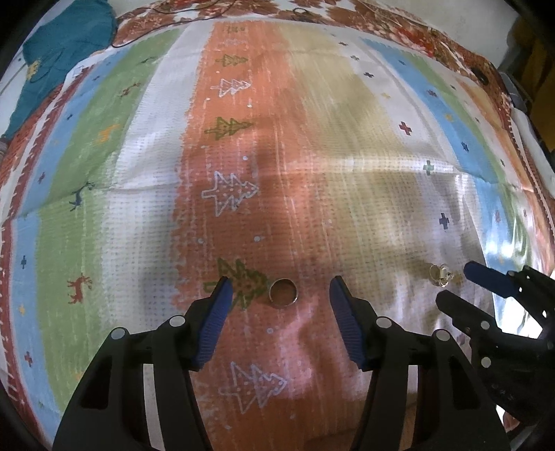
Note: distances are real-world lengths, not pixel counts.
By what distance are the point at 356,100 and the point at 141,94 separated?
25.5 centimetres

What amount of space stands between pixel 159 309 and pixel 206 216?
7.3 cm

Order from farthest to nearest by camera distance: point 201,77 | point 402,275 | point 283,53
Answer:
1. point 283,53
2. point 201,77
3. point 402,275

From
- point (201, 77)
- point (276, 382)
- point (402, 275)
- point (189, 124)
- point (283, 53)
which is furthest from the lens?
point (283, 53)

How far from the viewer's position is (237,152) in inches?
6.38

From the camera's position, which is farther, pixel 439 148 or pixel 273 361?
pixel 439 148

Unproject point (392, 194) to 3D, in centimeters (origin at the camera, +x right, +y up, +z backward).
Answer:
(9.5, 2.9, -16.4)

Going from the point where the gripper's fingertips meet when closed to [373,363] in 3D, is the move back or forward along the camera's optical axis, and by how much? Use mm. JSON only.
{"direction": "back", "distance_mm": 70}

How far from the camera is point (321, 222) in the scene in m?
0.152

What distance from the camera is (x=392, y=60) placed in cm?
27.8

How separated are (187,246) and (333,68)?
28.2cm

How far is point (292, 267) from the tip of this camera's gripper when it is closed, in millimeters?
15

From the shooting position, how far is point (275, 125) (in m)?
0.175

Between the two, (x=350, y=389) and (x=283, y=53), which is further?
(x=283, y=53)

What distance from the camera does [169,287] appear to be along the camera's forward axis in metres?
0.122

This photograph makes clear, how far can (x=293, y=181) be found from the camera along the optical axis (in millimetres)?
159

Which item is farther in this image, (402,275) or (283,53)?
(283,53)

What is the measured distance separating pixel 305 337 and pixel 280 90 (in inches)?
9.05

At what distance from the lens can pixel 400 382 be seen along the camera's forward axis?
45mm

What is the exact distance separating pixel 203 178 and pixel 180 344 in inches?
4.77

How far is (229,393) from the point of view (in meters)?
0.102

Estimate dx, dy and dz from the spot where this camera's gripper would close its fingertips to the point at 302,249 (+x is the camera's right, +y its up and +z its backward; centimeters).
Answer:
(1.5, 2.1, -1.4)

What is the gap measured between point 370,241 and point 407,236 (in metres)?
0.036

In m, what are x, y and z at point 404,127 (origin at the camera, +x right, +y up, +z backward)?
(0.141, 0.116, -0.195)

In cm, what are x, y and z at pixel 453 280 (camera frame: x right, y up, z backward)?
(15.8, -4.7, -14.5)

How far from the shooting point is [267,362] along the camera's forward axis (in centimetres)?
11.5

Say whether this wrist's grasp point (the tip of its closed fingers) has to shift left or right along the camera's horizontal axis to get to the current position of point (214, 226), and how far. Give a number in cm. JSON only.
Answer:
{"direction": "left", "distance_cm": 4.6}
